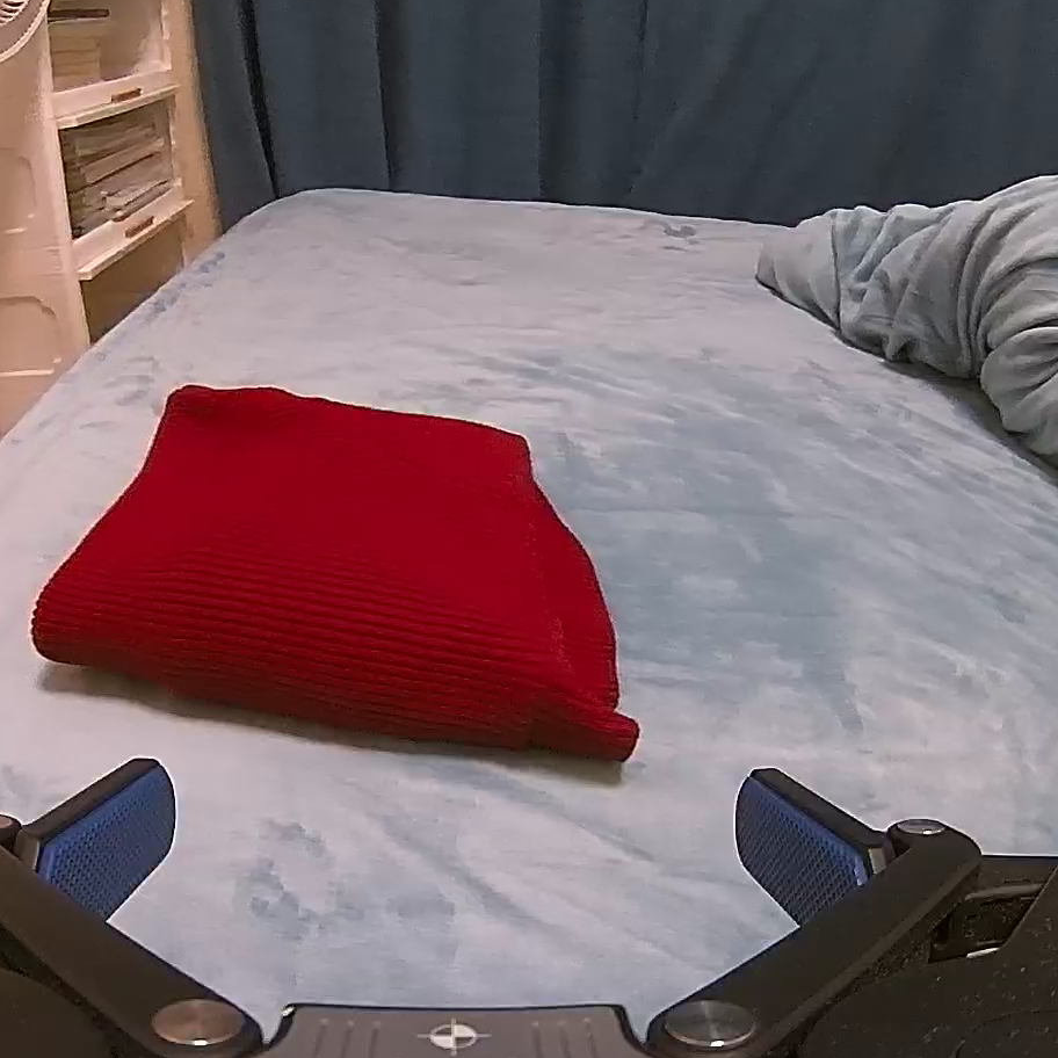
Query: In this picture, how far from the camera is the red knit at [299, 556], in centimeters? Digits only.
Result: 46.1
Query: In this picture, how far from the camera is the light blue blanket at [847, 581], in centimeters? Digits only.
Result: 58.7
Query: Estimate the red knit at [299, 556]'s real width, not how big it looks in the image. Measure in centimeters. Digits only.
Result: 30.9
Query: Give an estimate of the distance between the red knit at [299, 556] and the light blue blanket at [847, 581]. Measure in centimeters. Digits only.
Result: 38.9
